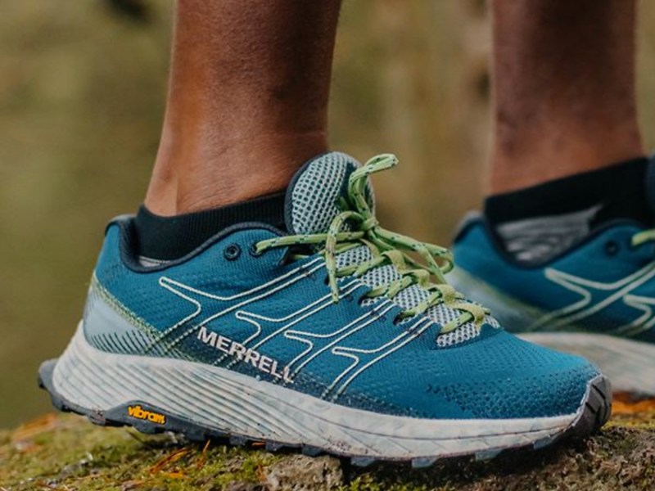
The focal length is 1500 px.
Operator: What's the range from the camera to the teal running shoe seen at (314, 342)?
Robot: ~74.8 cm.
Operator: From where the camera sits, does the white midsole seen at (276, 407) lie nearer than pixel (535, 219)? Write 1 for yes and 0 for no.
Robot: 1
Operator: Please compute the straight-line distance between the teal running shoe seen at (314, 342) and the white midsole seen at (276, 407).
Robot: ~3.8 cm.
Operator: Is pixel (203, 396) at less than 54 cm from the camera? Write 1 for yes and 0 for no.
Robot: 0
